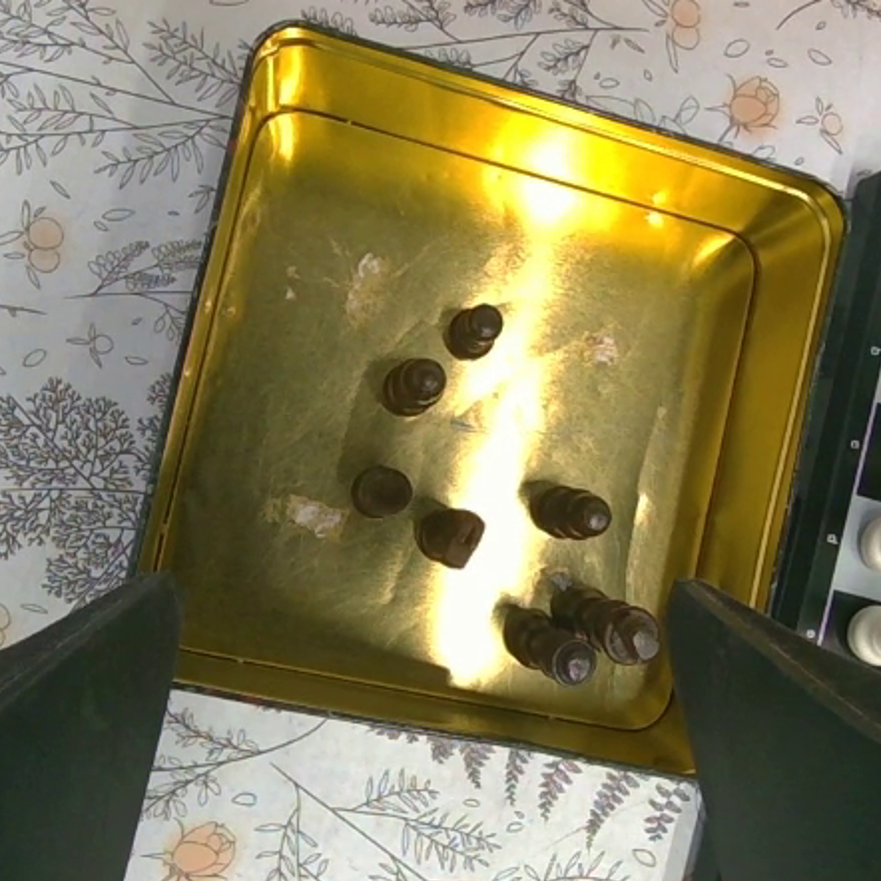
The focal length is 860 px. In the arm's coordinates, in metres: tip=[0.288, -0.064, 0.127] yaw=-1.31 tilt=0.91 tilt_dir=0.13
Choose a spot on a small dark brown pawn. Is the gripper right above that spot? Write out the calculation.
Small dark brown pawn: at (413, 387)
Going straight down, the gripper lands at: (366, 558)
Error right in the image ~ 0.010 m
Error up in the image ~ 0.050 m
Image right, in the arm's axes = (cos(yaw), sin(yaw)) = (cos(-1.31), sin(-1.31)) = (0.258, -0.966)
Image up, in the arm's axes = (-sin(yaw), cos(yaw)) = (0.966, 0.258)
Move = error right * image right + error up * image up = 0.010 * (0.258, -0.966) + 0.050 * (0.966, 0.258) = (0.051, 0.003) m
Goal = tip + move = (0.288, -0.064) + (0.051, 0.003) = (0.339, -0.061) m
Length of the move = sqrt(0.051**2 + 0.003**2) = 0.051 m
Lined up (within 0.02 m)? 0.051 >= 0.02, so no
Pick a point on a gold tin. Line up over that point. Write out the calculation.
Gold tin: at (437, 194)
Going straight down, the gripper lands at: (366, 558)
Error right in the image ~ 0.021 m
Error up in the image ~ 0.113 m
Image right, in the arm's axes = (cos(yaw), sin(yaw)) = (cos(-1.31), sin(-1.31)) = (0.258, -0.966)
Image up, in the arm's axes = (-sin(yaw), cos(yaw)) = (0.966, 0.258)
Move = error right * image right + error up * image up = 0.021 * (0.258, -0.966) + 0.113 * (0.966, 0.258) = (0.115, 0.009) m
Goal = tip + move = (0.288, -0.064) + (0.115, 0.009) = (0.403, -0.055) m
Length of the move = sqrt(0.115**2 + 0.009**2) = 0.115 m
Lined up before moving (within 0.02 m)? 0.115 >= 0.02, so no
